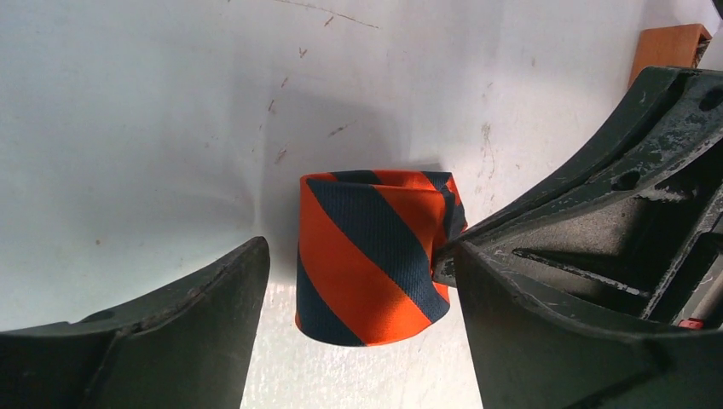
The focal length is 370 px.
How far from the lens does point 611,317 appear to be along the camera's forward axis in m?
0.07

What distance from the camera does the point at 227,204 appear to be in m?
0.15

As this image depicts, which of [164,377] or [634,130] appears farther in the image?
[634,130]

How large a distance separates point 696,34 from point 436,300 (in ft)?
1.35

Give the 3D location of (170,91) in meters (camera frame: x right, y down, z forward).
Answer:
(-0.068, -0.040, 0.127)

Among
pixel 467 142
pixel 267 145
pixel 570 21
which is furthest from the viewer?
pixel 570 21

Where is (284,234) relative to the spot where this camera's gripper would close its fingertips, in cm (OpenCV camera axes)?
(-3.4, -0.4, 2.0)

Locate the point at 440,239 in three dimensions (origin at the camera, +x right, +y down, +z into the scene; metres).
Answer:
(0.033, 0.014, 0.157)

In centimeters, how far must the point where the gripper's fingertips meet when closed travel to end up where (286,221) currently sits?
3.9

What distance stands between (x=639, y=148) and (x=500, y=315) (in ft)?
0.28

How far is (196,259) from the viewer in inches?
5.75

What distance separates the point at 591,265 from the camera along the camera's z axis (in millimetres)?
145

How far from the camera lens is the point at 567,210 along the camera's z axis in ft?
0.44

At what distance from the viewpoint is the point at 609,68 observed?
358 mm

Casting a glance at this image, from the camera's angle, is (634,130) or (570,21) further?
(570,21)

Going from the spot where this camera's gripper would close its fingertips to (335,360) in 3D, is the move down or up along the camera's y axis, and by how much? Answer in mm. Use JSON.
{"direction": "down", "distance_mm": 71}

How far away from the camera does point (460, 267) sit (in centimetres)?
13.8

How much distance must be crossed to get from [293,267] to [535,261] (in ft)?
0.35

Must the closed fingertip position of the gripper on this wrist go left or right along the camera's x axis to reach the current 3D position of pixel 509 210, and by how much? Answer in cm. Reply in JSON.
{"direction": "right", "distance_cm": 6.3}

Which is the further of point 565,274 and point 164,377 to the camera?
point 565,274

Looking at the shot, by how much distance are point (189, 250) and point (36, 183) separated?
52mm

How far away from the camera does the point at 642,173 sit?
0.12m

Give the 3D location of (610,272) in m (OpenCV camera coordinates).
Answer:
(0.098, 0.027, 0.145)

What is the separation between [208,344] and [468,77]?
204 millimetres

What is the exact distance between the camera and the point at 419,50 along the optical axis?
0.643 feet

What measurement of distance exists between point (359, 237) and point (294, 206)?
0.04 m

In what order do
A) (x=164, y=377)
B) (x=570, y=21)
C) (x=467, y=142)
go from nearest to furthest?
(x=164, y=377) < (x=467, y=142) < (x=570, y=21)
